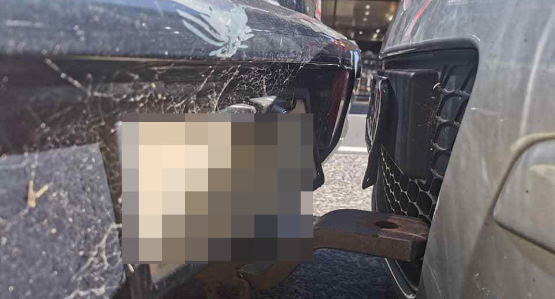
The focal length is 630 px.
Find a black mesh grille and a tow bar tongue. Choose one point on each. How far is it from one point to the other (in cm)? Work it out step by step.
Black mesh grille: pixel (441, 144), depth ≈ 66.4 cm
Tow bar tongue: pixel (351, 239), depth ≈ 66.7 cm
Difference in the image plane ≈ 13.8 cm
Depth difference = 66.7 - 66.4 = 0.3 cm
Distance = √(difference in the image plane² + depth difference²) = √(13.8² + 0.3²) = 13.8 cm
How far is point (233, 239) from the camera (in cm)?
57.1
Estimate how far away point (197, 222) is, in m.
0.541
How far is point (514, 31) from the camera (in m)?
0.532
